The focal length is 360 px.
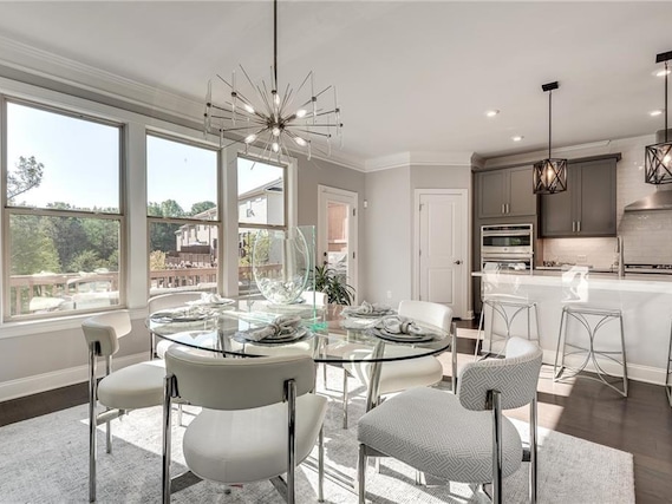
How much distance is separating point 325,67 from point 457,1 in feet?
3.90

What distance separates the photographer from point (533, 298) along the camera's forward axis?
368 cm

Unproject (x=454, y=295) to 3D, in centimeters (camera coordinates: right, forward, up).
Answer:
(193, 594, -71)

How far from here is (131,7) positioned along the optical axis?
2.31 meters

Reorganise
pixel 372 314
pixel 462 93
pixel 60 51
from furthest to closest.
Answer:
pixel 462 93 > pixel 60 51 > pixel 372 314

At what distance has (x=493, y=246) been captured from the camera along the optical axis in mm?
5870

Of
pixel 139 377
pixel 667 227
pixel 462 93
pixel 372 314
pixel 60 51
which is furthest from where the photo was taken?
pixel 667 227

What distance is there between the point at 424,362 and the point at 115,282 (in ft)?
9.40

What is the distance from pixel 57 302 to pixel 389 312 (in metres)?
2.76

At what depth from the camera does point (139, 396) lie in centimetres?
171

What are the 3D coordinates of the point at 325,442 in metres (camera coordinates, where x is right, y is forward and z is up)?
(-0.06, 2.18, -1.14)

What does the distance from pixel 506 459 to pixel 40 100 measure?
3867 mm

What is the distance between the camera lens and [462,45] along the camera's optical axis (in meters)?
2.75

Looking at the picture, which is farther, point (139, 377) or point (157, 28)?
point (157, 28)

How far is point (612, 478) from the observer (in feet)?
6.01

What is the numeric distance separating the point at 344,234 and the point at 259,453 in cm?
498

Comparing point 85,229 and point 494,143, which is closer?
point 85,229

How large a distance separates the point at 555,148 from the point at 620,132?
2.82 feet

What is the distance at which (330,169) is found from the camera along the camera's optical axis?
18.6 ft

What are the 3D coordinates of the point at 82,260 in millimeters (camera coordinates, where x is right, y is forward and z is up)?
(-2209, 3155, -72)

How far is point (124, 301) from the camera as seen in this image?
338 centimetres

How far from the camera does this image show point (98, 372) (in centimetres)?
315

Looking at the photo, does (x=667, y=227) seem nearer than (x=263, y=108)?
No
